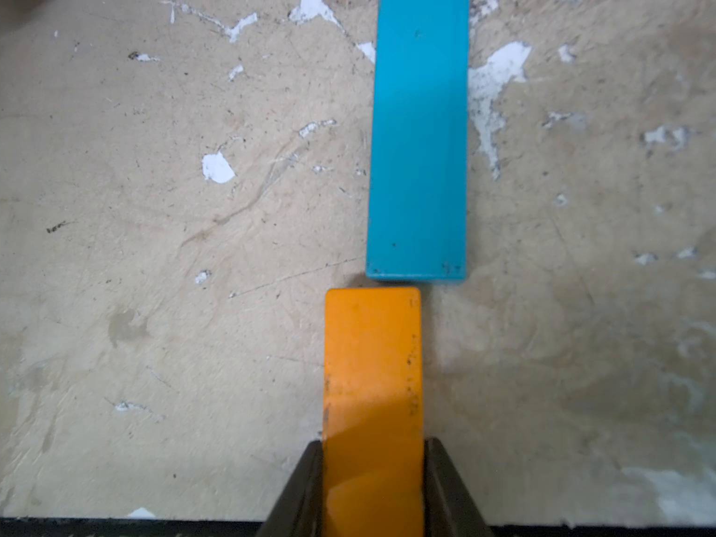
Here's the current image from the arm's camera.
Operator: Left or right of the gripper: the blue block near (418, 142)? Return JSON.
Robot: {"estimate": "right"}
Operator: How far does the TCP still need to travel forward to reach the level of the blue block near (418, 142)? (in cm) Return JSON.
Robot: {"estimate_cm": 3.9}
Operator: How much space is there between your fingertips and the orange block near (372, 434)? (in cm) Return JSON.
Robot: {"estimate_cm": 1.3}
